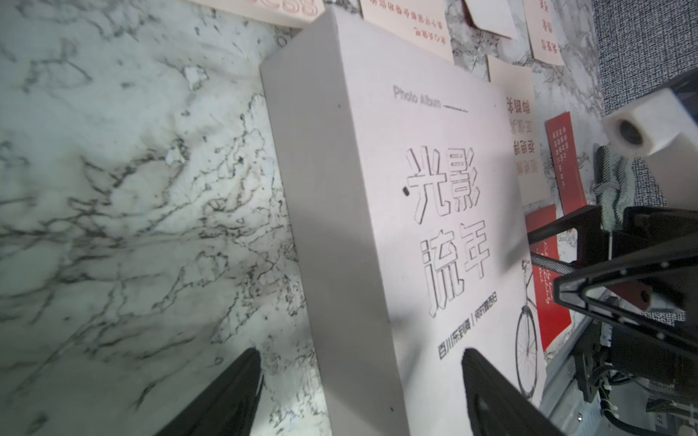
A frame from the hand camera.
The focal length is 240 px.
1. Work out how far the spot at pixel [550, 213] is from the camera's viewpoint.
Close to 29.5 centimetres.
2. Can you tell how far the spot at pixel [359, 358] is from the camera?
Roughly 9.9 centimetres from the viewpoint.
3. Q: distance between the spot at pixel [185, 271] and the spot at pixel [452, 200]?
Just about 12.0 centimetres.
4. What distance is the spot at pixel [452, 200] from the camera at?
About 12.3 centimetres.
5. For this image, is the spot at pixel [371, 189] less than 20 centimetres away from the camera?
Yep.
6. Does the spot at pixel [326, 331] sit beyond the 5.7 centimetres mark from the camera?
Yep.
